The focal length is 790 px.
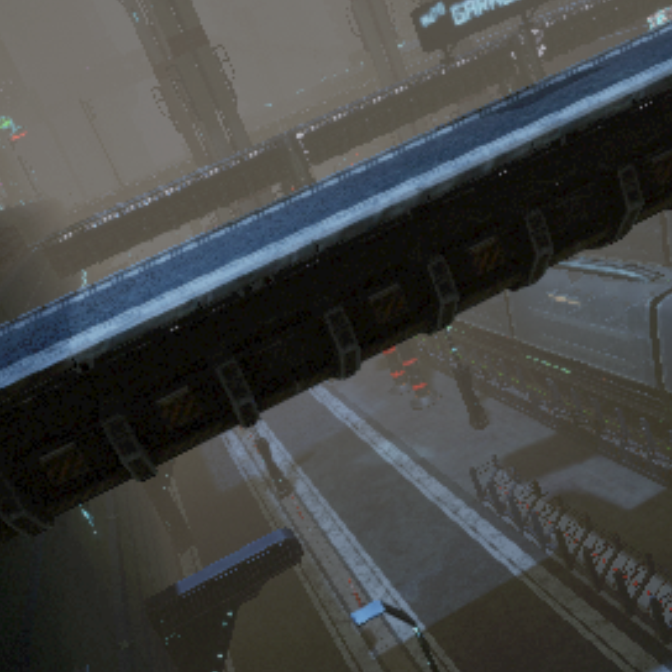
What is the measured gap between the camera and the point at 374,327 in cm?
916

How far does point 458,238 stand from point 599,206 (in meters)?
1.73

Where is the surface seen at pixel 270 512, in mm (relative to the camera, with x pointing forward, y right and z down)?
(29848, -2496, 6786)

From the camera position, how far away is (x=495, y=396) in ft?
102

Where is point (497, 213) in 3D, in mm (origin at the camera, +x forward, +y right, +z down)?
(10011, 2028, -1512)

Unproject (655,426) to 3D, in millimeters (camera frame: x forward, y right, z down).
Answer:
(24296, 9796, 2817)

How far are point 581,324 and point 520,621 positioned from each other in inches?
413

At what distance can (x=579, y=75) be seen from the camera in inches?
471

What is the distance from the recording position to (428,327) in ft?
33.3

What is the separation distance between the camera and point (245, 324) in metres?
8.51

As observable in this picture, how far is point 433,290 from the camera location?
924 cm

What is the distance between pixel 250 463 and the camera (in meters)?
35.0

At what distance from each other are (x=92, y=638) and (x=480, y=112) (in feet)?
34.6

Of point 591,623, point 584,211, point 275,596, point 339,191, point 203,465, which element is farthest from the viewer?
point 203,465

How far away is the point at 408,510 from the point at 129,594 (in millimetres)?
12079

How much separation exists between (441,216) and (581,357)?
795 inches

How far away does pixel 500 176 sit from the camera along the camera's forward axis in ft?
29.7

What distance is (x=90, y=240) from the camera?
121ft

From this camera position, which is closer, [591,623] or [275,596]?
[591,623]

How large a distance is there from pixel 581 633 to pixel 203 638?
871 cm

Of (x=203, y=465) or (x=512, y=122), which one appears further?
(x=203, y=465)

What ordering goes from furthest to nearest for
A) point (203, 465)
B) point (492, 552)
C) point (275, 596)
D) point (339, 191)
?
point (203, 465)
point (275, 596)
point (492, 552)
point (339, 191)
